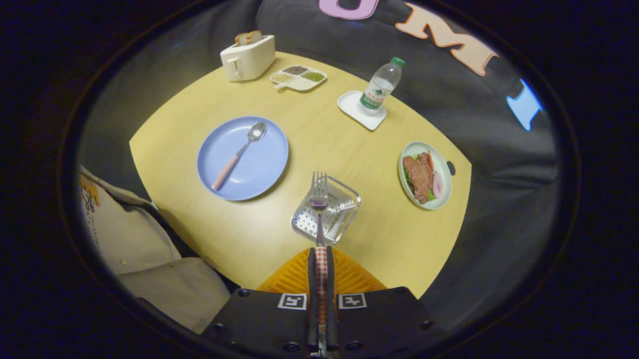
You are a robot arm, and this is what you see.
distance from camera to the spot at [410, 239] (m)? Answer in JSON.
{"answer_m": 0.334}
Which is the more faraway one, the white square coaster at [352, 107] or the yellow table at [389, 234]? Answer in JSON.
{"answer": "white square coaster"}
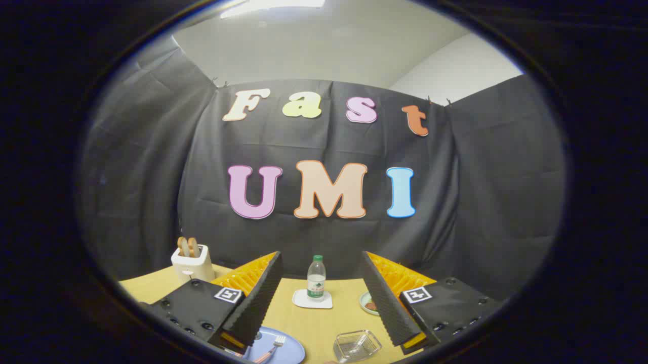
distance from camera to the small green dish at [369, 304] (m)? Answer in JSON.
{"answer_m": 0.415}
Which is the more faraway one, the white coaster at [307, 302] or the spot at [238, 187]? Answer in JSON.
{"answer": "spot at [238, 187]"}
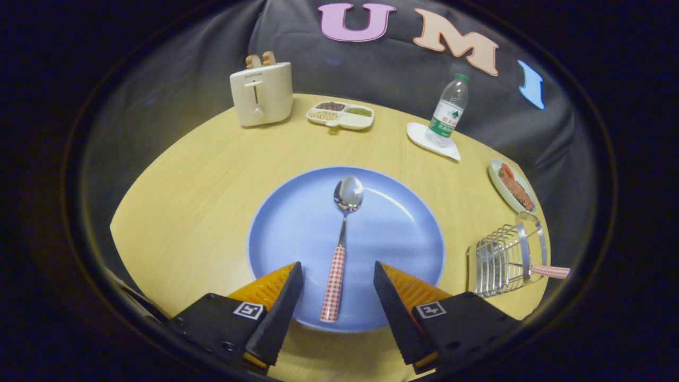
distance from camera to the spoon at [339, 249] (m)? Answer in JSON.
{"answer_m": 0.165}
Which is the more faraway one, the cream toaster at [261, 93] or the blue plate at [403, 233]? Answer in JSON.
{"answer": "cream toaster"}
